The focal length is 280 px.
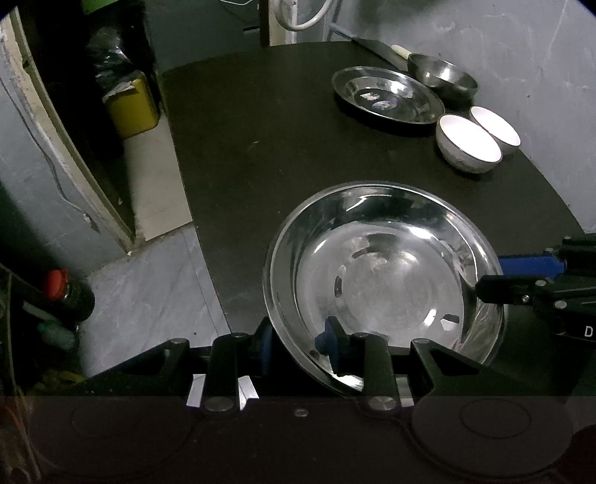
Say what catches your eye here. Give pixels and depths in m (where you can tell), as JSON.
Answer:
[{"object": "steel bowl", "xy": [443, 76]}, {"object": "smaller steel plate", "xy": [387, 95], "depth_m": 0.347}, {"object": "black bench", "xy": [260, 148], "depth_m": 0.272}]

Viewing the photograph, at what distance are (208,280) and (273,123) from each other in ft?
2.648

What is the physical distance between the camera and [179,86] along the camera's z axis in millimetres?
351

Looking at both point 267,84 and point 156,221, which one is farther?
point 156,221

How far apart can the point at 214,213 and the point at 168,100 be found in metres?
0.248

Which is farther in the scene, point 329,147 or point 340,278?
point 329,147

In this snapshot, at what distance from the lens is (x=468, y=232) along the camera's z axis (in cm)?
18.6

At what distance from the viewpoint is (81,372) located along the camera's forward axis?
77.4cm

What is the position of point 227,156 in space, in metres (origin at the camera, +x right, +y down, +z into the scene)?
(-0.075, -0.102, 0.266)

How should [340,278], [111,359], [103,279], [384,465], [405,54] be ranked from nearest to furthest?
[384,465], [340,278], [405,54], [111,359], [103,279]

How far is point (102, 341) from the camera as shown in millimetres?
849

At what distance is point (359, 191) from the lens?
0.202 m

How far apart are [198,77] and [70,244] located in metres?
0.872

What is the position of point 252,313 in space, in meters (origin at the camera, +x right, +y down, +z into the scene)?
(-0.034, 0.040, 0.190)

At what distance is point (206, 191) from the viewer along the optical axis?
0.795 ft

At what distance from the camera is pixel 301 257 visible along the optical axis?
190mm

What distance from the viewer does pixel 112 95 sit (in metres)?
1.059

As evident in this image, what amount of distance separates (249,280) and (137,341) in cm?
92.4
